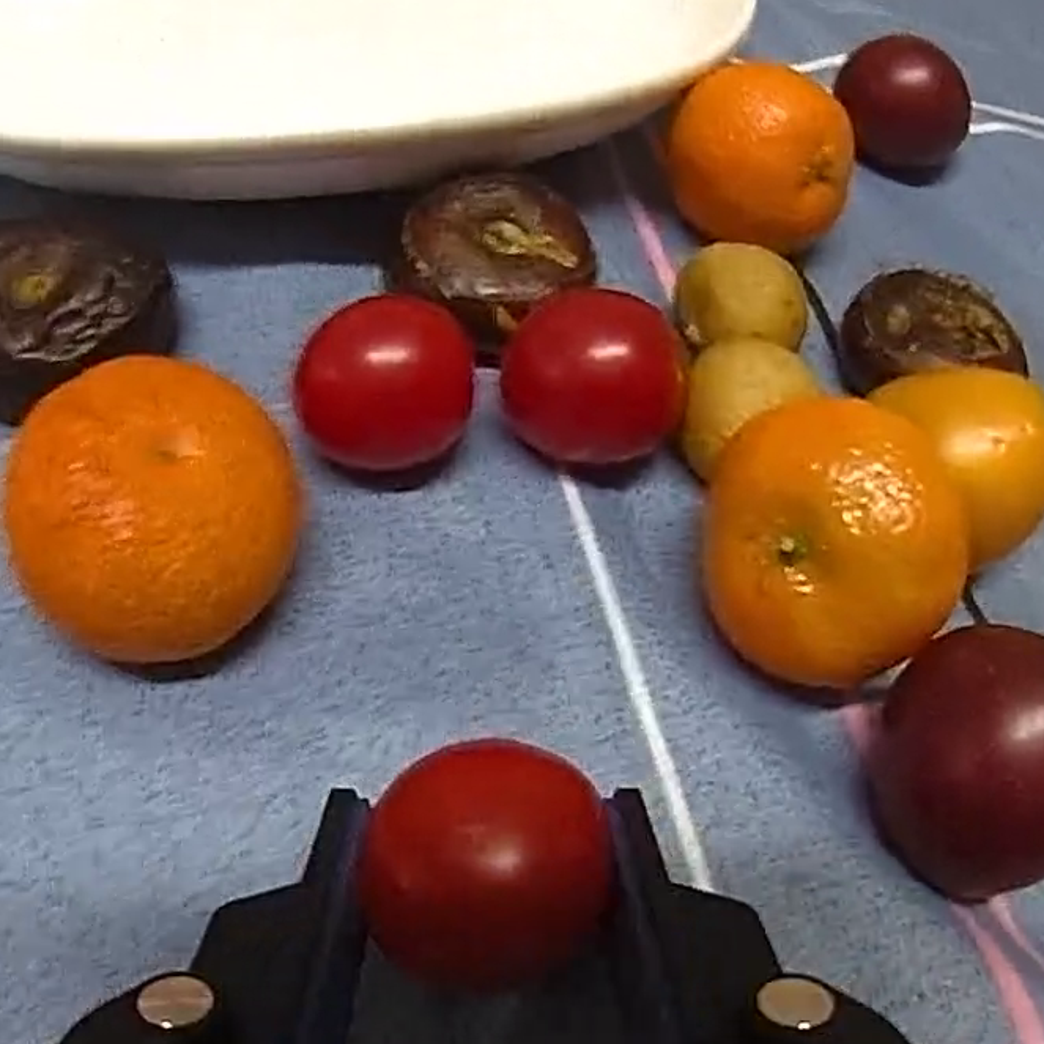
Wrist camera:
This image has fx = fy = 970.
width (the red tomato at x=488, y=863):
2.8 cm
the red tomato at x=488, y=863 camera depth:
9.9 cm
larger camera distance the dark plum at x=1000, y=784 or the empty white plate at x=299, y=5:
The empty white plate
